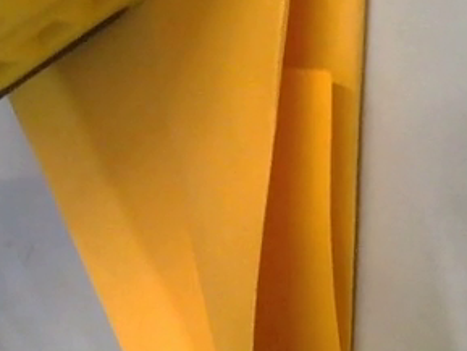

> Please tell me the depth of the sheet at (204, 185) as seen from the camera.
9.6 cm
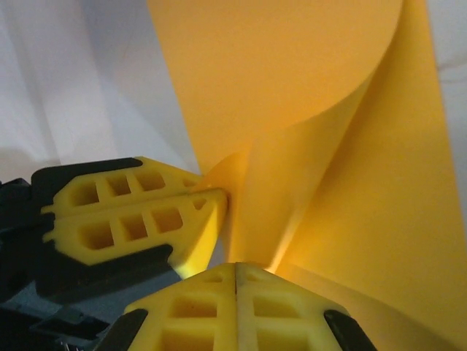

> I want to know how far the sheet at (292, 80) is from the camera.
8.2 cm
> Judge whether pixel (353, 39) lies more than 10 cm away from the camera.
No
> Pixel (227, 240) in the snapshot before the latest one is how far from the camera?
9.3 cm
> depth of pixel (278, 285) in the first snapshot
8.7 cm
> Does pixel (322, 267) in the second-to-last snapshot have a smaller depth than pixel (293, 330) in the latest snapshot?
No
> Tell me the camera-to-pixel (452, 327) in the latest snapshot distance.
6.7 cm
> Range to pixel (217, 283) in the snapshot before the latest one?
9.6 cm
